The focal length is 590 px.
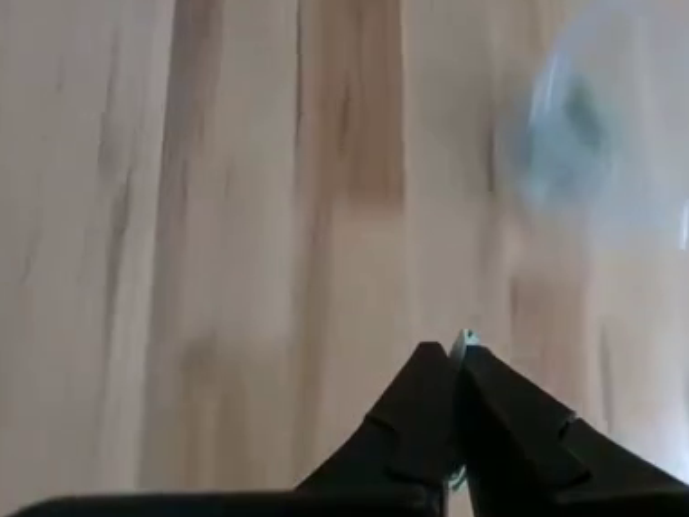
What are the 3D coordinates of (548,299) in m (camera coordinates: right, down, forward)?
(0.085, 0.017, 0.234)

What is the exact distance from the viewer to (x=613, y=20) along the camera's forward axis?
288 millimetres

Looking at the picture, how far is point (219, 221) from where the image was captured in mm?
201

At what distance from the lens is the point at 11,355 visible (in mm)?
173

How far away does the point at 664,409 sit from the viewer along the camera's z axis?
0.784 feet

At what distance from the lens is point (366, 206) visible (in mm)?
219

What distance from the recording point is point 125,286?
187 mm

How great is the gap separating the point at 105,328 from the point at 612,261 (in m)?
0.203

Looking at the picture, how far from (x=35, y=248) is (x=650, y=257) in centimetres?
24.5

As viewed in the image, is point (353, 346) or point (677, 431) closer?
point (353, 346)

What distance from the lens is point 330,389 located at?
199 mm

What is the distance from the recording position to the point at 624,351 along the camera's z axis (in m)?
0.239

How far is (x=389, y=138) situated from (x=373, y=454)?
0.590 ft

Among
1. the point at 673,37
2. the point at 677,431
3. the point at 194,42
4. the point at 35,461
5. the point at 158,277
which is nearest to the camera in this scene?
the point at 35,461

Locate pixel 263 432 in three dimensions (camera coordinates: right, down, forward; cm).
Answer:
(-2.5, 5.6, 18.8)

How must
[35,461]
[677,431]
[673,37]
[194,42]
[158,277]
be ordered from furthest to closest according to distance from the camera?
[673,37] > [677,431] > [194,42] > [158,277] > [35,461]

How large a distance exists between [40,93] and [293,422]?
0.131m

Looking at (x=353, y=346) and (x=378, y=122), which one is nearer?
(x=353, y=346)

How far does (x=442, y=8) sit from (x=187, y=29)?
0.110 m

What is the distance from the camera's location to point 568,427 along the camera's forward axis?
0.224ft

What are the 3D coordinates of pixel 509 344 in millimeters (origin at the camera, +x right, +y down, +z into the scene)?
(65, 34, 224)

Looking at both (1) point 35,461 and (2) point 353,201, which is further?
(2) point 353,201
